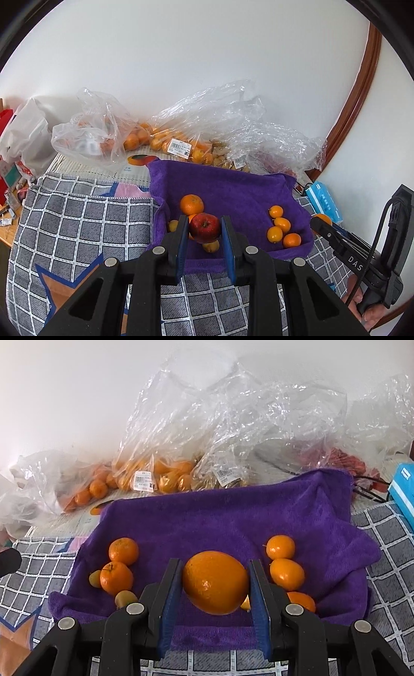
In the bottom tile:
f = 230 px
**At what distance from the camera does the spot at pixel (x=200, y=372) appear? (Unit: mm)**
~376 mm

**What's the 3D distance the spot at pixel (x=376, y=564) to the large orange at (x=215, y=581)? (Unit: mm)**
~233 mm

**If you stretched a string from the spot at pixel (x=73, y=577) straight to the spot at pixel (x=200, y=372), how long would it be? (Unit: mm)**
~395 mm

